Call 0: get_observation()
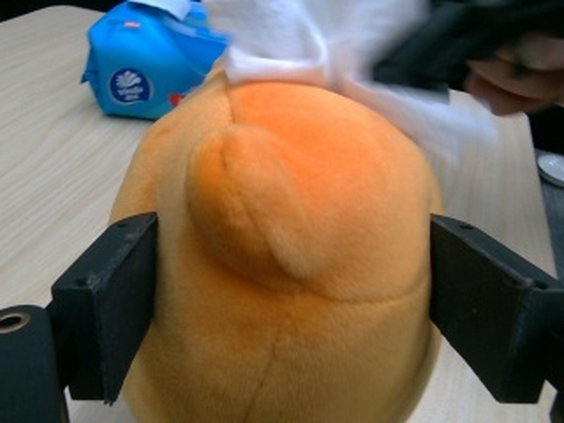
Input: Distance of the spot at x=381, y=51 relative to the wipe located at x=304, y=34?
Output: 2.3 cm.
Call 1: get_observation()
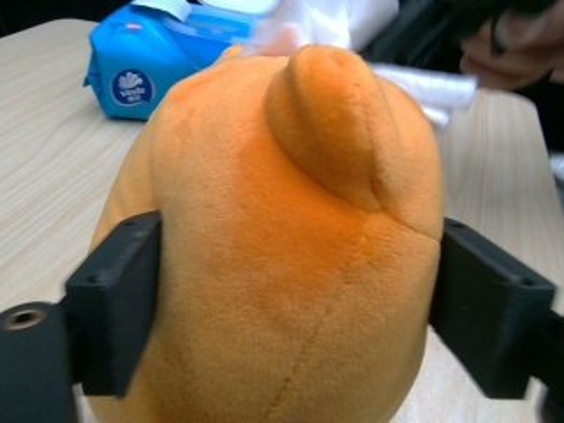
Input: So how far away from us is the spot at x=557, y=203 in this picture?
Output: 26.9 cm.
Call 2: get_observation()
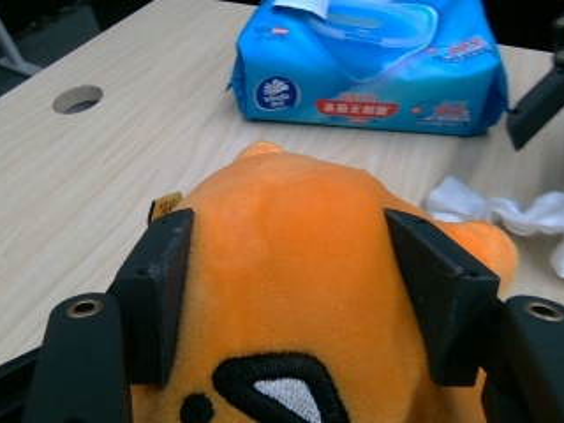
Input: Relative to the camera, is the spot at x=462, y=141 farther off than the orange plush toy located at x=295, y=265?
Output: Yes.
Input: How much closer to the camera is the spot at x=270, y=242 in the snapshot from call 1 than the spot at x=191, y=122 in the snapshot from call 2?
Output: 26.1 cm.
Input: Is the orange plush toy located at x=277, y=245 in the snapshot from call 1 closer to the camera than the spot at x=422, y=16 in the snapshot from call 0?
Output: Yes.
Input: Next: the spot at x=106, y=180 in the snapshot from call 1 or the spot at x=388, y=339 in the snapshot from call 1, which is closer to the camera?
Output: The spot at x=388, y=339 in the snapshot from call 1.
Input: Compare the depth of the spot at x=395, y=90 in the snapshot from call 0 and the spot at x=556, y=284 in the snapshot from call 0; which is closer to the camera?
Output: The spot at x=556, y=284 in the snapshot from call 0.
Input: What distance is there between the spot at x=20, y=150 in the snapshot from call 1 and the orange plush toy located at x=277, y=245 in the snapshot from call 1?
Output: 28.6 cm.
